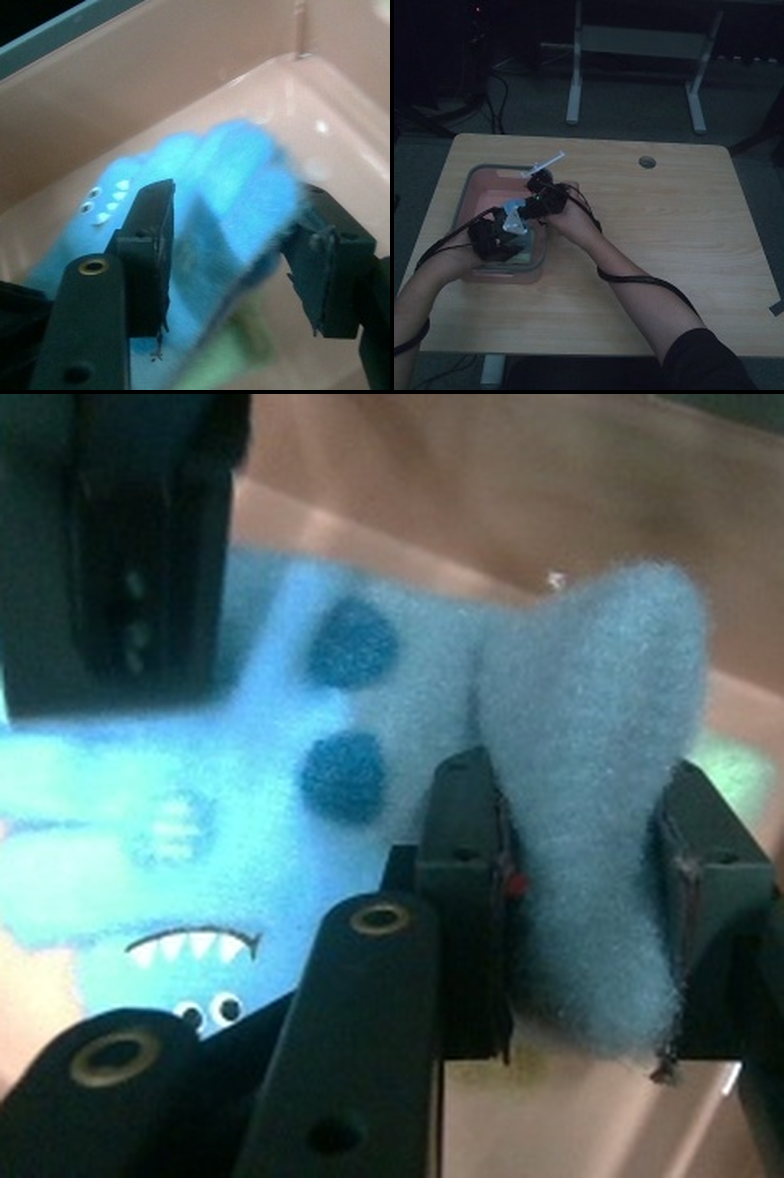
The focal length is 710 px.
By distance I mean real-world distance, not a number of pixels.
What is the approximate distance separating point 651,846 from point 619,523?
6.9 cm

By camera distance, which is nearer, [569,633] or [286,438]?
[569,633]

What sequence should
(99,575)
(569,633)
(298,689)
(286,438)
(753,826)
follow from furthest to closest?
(286,438)
(753,826)
(298,689)
(569,633)
(99,575)

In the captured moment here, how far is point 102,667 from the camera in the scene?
0.265 feet

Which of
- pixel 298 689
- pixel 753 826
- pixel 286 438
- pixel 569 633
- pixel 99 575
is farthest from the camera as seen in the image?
pixel 286 438

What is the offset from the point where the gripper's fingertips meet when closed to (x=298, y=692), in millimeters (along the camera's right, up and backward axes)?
(-41, 23, -9)

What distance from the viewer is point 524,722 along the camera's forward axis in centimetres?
9.3

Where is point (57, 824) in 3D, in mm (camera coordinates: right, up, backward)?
(-47, -5, -108)

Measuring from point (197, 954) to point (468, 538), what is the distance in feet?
0.37

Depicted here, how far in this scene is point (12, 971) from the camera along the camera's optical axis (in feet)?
0.68

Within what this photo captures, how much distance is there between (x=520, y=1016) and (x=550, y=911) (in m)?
0.01

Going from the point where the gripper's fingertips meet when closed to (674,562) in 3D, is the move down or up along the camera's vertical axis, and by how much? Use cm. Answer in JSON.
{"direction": "up", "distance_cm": 4.9}

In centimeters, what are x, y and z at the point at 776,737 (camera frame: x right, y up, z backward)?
(8.3, 1.0, -14.4)

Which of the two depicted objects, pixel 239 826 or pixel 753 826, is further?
pixel 753 826

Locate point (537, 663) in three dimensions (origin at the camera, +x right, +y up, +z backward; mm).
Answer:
(20, 17, -94)

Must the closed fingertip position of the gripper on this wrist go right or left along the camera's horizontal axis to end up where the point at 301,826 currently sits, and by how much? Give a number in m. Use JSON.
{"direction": "left", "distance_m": 0.039}

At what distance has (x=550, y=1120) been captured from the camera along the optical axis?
5.78 inches

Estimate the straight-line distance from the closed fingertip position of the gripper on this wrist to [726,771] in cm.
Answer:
6.0

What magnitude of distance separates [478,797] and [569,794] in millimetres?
11

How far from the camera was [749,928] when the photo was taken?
0.229 feet

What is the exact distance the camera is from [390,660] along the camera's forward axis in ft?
0.35

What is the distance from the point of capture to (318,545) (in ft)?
0.65

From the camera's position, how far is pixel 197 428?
6.9cm

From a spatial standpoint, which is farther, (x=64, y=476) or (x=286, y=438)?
(x=286, y=438)

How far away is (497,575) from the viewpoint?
6.84 inches

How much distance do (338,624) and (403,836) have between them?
3.3cm
